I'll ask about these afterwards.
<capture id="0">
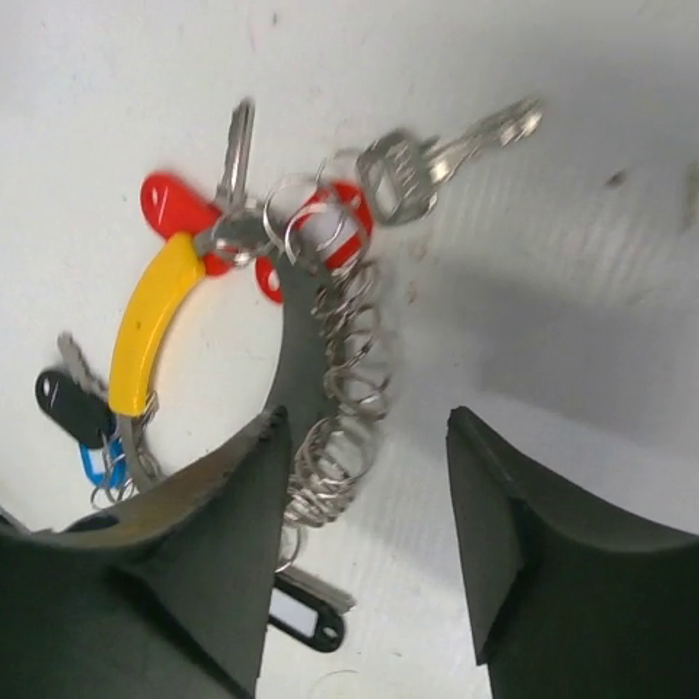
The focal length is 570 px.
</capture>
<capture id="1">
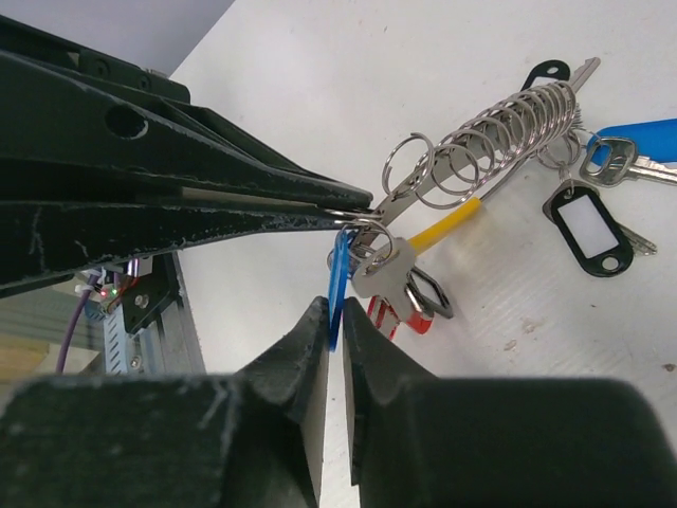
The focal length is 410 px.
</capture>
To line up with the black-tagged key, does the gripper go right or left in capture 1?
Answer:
right
